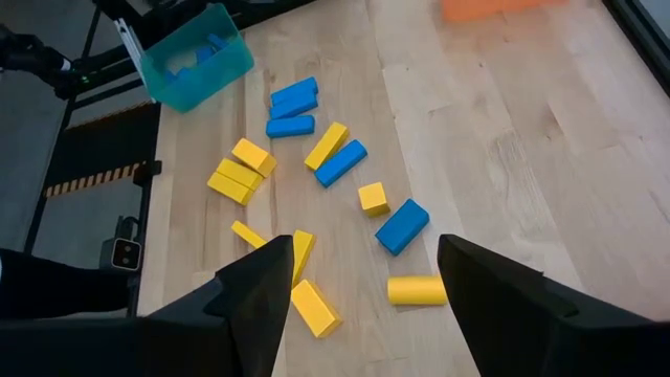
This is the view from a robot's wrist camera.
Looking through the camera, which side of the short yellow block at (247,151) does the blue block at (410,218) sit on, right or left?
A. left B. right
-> B.
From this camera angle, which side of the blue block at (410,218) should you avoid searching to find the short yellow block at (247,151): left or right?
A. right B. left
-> A.
